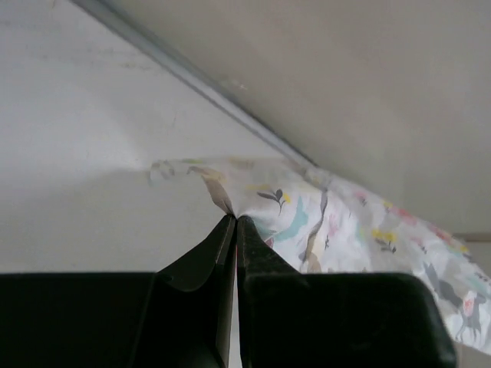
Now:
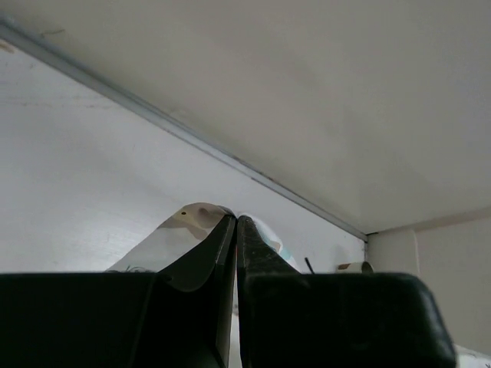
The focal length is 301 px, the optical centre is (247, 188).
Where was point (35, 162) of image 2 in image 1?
[58, 135]
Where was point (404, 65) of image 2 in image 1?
out of view
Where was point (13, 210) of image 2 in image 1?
[29, 195]
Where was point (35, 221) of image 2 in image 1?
[55, 211]
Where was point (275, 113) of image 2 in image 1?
[350, 99]
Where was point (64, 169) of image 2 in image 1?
[91, 146]
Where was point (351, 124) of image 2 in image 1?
[444, 124]
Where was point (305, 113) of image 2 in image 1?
[390, 104]
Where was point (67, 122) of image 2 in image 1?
[97, 85]
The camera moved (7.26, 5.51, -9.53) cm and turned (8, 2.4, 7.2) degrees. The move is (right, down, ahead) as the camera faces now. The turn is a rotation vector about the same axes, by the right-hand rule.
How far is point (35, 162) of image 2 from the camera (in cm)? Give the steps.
Match in image 1: (58, 135)
Lens distortion: small
Without the rotation = (58, 135) rotated by (-8, -2.4, -7.2) degrees = (39, 202)
Parallax in y = 202 - 162 = 40 px
Pixels from centre = 202 - 188 = 14 px
Depth = (focal length * move down - pixels from centre * move ahead) / parallax = (301 * 5.51 - 14 * (-9.53)) / 40 = (1658.51 - (-133.42)) / 40 = 1791.93 / 40 = 44.8 cm
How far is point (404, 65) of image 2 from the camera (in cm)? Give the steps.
Match in image 1: out of view, so can't triangulate
Depth: about 45.0 cm
